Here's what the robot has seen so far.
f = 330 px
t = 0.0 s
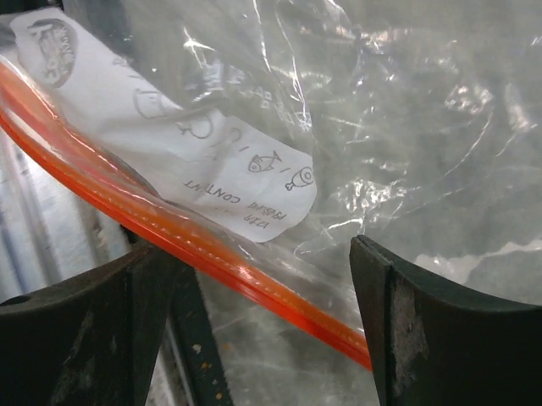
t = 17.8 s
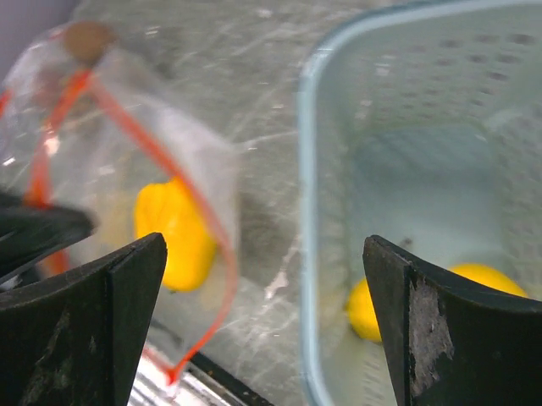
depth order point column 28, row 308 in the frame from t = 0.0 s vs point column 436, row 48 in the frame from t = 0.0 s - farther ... point column 436, row 48 in the frame from t = 0.0 s
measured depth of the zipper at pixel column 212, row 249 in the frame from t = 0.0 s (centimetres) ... 15.0
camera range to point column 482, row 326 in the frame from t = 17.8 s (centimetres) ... 6.4
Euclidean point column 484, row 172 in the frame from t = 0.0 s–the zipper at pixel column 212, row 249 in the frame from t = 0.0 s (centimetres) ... 13.4
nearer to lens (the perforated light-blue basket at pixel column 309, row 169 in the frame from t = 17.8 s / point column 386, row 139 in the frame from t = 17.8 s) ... perforated light-blue basket at pixel column 309, row 169 in the frame from t = 17.8 s
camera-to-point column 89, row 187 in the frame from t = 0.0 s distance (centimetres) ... 14.0
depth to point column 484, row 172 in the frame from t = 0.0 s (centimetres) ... 15.8
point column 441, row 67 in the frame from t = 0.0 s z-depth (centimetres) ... 15.2
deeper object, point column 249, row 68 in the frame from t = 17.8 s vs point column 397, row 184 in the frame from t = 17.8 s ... point column 249, row 68 in the frame from t = 17.8 s
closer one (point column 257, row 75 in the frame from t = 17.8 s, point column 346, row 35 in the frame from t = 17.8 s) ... point column 346, row 35 in the frame from t = 17.8 s
